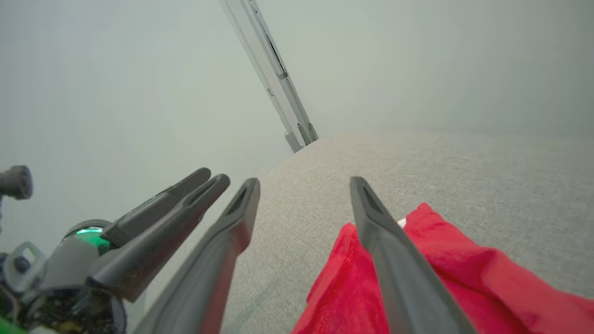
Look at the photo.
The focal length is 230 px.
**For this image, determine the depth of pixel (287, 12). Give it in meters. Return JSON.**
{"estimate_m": 0.817}

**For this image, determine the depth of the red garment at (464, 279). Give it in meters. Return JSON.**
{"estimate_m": 0.134}

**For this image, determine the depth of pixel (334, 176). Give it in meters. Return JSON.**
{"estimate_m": 0.352}

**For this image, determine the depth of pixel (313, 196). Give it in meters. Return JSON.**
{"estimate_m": 0.331}

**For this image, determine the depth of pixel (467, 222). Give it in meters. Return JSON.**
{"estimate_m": 0.193}

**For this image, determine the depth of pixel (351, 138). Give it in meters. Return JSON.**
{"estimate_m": 0.457}

